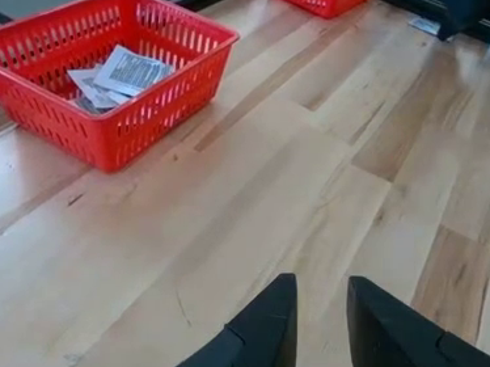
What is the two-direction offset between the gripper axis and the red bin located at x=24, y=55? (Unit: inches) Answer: Shift 7.7 inches left and 2.6 inches up.
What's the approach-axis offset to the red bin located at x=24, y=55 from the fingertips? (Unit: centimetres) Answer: Around 21.7 centimetres forward.
